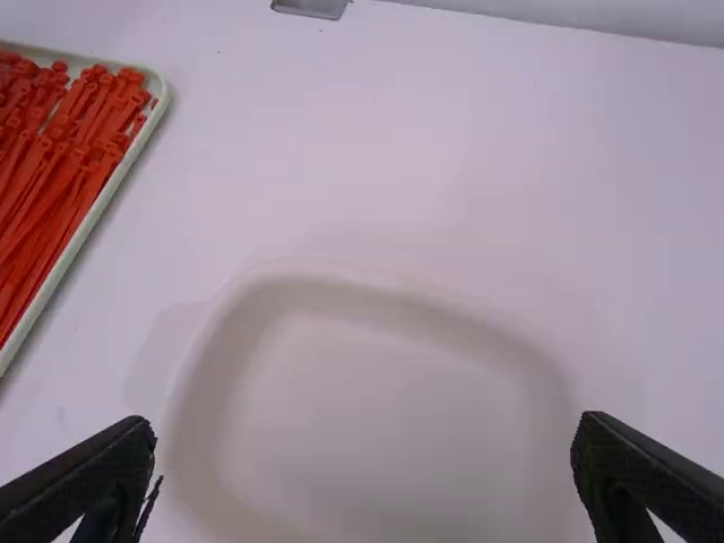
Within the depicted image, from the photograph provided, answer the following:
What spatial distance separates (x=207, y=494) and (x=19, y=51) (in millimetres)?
395

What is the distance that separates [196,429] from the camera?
219 mm

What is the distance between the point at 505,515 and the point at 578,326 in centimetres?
10.8

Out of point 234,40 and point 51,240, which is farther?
point 234,40

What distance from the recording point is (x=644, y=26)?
0.342 meters

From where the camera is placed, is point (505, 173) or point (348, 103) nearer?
point (505, 173)

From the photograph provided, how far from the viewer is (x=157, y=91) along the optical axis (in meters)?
0.340

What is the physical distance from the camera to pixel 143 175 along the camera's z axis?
12.37 inches

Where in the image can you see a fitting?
(308, 7)

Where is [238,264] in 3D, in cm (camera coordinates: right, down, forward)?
(-7.9, -0.8, 28.0)

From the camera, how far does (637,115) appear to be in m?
0.305

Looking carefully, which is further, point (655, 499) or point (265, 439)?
point (265, 439)

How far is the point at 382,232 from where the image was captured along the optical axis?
0.925ft

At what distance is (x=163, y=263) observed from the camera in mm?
285

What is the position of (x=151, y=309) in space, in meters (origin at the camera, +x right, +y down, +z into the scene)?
(-0.131, 0.020, 0.272)

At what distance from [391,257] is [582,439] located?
19.0cm

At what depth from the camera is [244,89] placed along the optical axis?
0.342 metres

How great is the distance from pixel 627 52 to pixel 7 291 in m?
0.458
